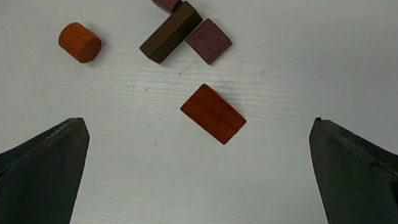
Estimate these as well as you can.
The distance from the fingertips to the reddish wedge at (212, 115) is 0.189 m.
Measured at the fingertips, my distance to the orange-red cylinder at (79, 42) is 0.250 m.
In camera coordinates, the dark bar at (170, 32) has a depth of 0.350 m.
